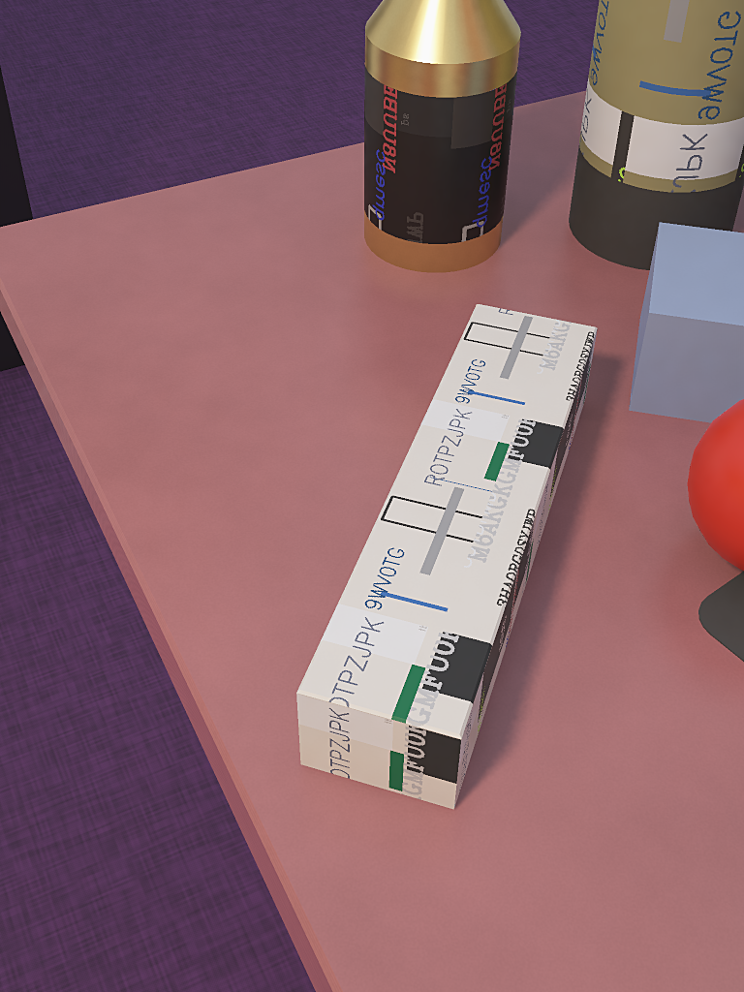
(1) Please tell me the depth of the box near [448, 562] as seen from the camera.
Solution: ~36.4 centimeters.
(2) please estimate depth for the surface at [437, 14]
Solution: ~46.9 centimeters.
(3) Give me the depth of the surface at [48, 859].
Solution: ~119.0 centimeters.
